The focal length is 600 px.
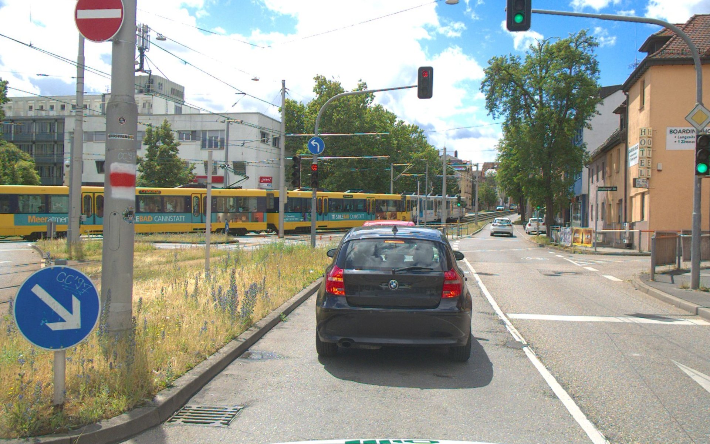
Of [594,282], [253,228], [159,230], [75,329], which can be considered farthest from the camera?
[253,228]

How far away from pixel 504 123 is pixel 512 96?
2.72 m

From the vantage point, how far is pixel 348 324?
6.04m

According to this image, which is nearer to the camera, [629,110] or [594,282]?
[594,282]

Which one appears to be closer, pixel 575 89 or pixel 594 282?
pixel 594 282

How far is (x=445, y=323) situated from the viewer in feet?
19.5

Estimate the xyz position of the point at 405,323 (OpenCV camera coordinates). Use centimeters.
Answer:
(45, 102, 609)

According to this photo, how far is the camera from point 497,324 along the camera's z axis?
8981 millimetres

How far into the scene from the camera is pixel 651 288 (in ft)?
41.7

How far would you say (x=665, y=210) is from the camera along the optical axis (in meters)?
27.8

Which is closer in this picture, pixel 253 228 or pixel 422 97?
pixel 422 97

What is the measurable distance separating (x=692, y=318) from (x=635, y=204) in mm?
23270

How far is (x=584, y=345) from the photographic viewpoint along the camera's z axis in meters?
7.51

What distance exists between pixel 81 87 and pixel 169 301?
18.5m

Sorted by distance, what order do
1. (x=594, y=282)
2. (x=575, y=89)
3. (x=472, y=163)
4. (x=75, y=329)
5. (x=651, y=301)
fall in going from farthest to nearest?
1. (x=472, y=163)
2. (x=575, y=89)
3. (x=594, y=282)
4. (x=651, y=301)
5. (x=75, y=329)

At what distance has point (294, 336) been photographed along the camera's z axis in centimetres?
779

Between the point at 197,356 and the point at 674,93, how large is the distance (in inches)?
1095

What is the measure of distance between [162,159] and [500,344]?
59738 millimetres

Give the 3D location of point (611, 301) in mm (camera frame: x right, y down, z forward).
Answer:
(4834, 1529, 11539)

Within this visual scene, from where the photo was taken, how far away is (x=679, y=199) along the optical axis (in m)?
27.7

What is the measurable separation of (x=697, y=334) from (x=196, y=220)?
3884cm

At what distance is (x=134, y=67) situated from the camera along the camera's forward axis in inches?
257

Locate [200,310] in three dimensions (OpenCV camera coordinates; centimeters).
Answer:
(-228, 125, 852)
